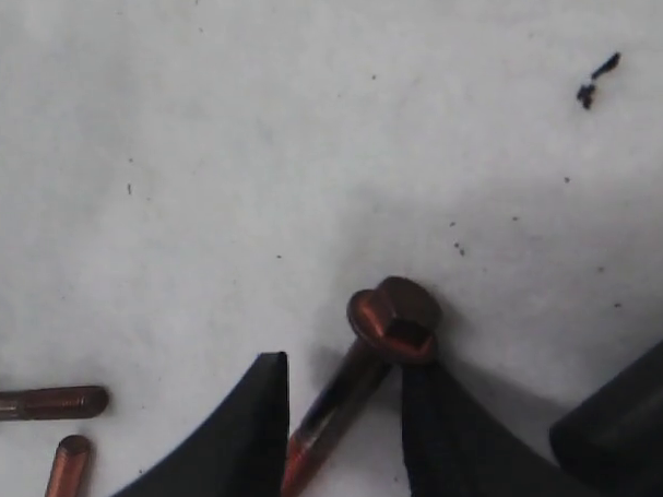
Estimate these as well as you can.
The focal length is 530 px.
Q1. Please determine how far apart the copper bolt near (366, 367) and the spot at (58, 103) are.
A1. They're about 116 mm apart.

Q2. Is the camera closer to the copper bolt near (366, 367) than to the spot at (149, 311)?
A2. Yes.

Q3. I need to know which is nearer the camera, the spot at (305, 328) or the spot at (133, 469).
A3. Closer: the spot at (305, 328)

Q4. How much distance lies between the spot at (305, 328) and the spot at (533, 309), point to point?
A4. Roughly 54 mm in a straight line.

